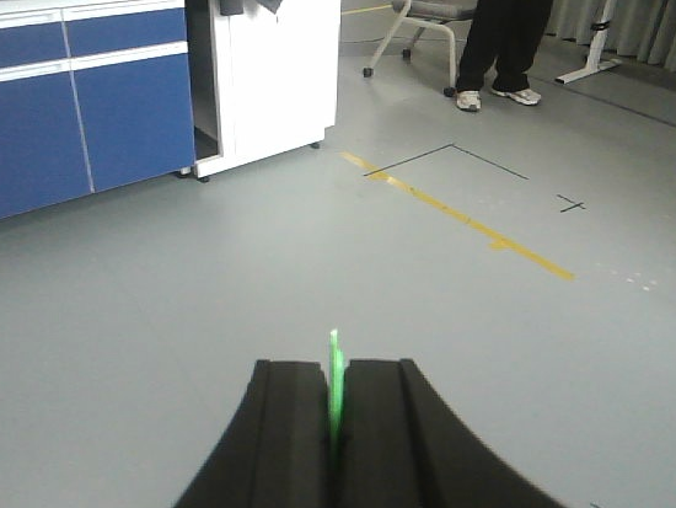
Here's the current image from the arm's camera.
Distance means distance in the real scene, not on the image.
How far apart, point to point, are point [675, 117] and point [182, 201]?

2.49 m

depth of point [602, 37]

3.51 m

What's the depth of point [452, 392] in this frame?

1.48 m

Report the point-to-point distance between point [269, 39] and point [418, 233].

0.87 m

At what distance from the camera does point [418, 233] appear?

2.08 m

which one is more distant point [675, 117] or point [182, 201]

point [675, 117]

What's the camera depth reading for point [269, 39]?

2.17 m

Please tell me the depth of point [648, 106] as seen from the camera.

3.20 m

